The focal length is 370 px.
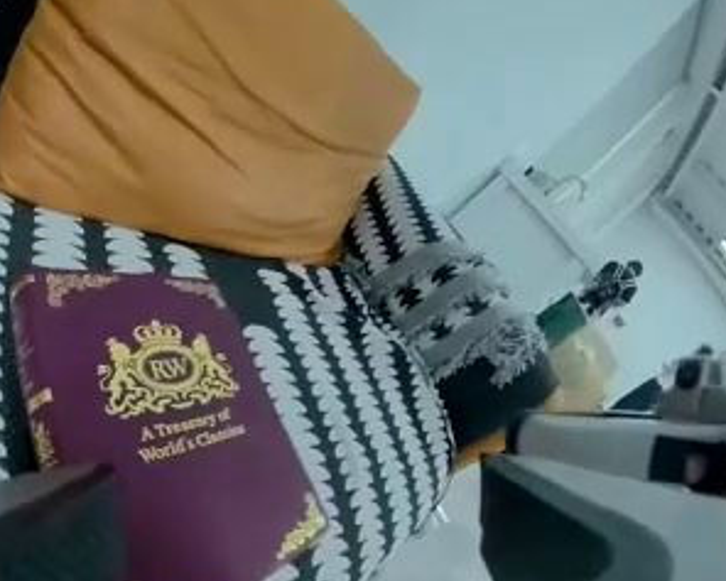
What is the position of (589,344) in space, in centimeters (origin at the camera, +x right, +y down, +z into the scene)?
(179.1, 41.7, 273.8)

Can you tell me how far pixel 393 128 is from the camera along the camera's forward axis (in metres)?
0.568

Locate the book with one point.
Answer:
(160,422)

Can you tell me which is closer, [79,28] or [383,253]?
[79,28]

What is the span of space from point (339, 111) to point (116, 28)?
281 millimetres

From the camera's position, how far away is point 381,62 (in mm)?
486

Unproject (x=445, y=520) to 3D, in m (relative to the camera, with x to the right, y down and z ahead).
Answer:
(0.268, 0.701, 1.031)

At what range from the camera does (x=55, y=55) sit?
20.5 cm

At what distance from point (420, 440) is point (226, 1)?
55.6 centimetres

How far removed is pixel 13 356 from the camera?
0.171m

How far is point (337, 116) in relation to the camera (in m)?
0.446

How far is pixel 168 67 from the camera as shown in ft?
0.868

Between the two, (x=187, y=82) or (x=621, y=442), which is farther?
(x=187, y=82)

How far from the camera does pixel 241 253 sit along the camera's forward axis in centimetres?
43.5

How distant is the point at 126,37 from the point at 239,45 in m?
0.106

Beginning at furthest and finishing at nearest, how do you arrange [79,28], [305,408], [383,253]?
[383,253]
[305,408]
[79,28]

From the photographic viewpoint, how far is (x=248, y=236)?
422 millimetres

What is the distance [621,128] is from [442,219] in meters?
2.586
